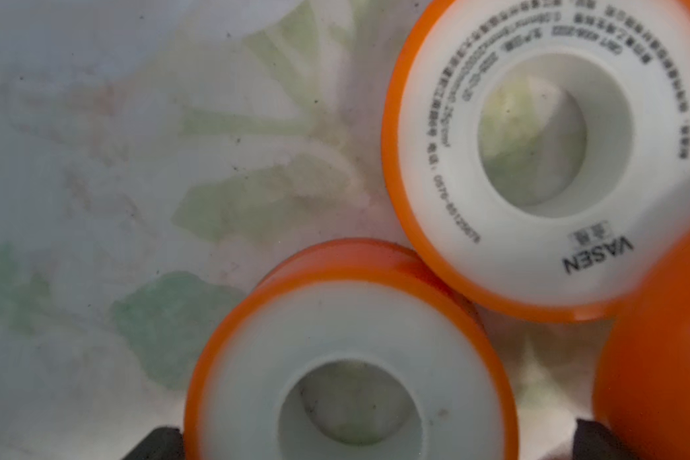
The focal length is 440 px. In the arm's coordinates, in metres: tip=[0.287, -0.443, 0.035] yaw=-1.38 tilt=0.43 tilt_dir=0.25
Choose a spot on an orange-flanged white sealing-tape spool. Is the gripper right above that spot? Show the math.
Orange-flanged white sealing-tape spool: at (352, 317)
Spot straight below the gripper: (377, 386)
Offset right in the image ≈ -0.004 m
Offset up in the image ≈ 0.025 m
Image right, in the arm's axes = (cos(yaw), sin(yaw)) = (cos(-1.38), sin(-1.38)) = (0.190, -0.982)
Image up, in the arm's axes = (-sin(yaw), cos(yaw)) = (0.982, 0.190)
Move = offset right × image right + offset up × image up = -0.004 × (0.190, -0.982) + 0.025 × (0.982, 0.190) = (0.024, 0.009) m
Target = tip + move = (0.287, -0.443) + (0.024, 0.009) = (0.311, -0.434) m
Length of the move = √(0.024² + 0.009²) = 0.026 m
Lined up (within 0.02 m)? 0.026 ≥ 0.02, so no
